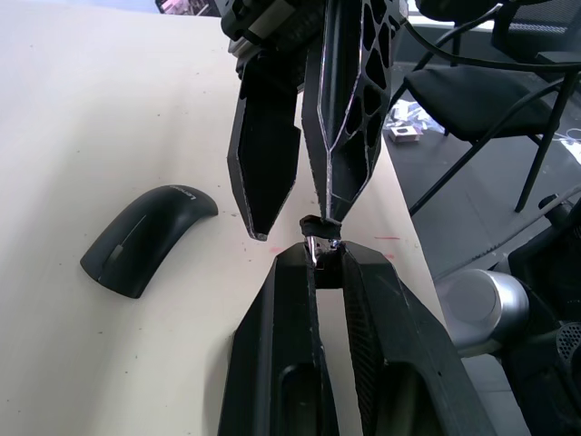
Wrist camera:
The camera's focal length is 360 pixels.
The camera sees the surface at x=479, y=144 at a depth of 114 centimetres.
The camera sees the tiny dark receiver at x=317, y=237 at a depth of 9 centimetres.
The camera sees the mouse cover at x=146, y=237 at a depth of 25 centimetres.
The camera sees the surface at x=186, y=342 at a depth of 23 centimetres.
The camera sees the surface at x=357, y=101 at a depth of 10 centimetres.
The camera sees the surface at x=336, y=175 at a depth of 10 centimetres.
